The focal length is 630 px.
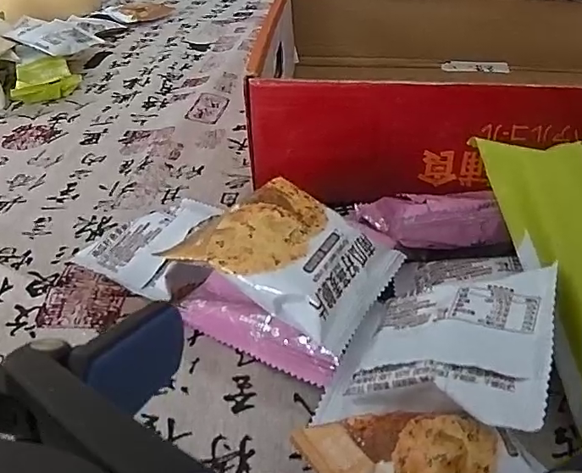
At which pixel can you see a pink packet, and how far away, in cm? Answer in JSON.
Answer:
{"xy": [435, 219], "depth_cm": 24.5}

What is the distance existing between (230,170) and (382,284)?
156 mm

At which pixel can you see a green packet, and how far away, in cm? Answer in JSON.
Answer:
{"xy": [570, 257], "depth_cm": 20.9}

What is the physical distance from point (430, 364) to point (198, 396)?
0.089 metres

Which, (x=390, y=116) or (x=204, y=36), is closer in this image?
(x=390, y=116)

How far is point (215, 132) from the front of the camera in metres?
0.416

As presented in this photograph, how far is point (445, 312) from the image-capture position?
20.2 cm

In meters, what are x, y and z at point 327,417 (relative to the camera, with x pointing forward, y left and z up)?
(0.200, -0.010, -0.059)

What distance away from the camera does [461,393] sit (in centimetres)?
17.6

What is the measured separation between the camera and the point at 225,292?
24.7cm

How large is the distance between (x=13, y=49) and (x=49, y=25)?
0.046 meters

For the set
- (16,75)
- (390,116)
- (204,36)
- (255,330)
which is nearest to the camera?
(255,330)

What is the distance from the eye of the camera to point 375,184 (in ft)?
1.068

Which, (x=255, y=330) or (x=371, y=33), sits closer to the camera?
(x=255, y=330)

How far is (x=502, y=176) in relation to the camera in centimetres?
24.0

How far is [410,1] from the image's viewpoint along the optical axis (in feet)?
1.575

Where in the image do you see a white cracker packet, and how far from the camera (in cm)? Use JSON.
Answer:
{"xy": [299, 257], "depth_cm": 22.8}

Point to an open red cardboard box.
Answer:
[477,147]

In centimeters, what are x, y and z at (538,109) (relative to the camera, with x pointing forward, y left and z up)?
(29.3, -12.2, 6.2)

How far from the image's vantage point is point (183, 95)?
474 millimetres

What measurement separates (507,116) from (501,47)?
9.22 inches
